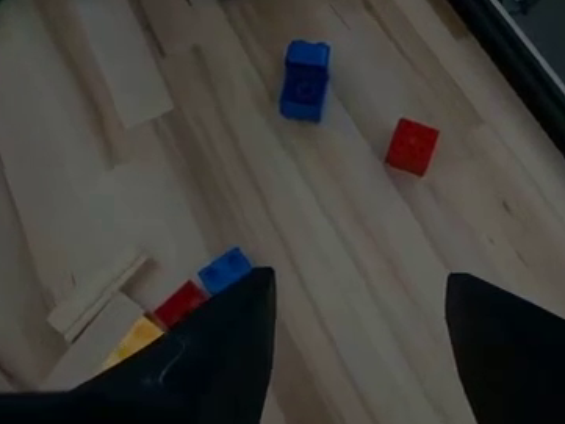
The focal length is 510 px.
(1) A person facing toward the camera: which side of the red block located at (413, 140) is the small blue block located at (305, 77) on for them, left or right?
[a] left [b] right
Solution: [b] right
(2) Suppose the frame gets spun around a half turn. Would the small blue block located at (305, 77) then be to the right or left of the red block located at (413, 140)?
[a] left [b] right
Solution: [b] right
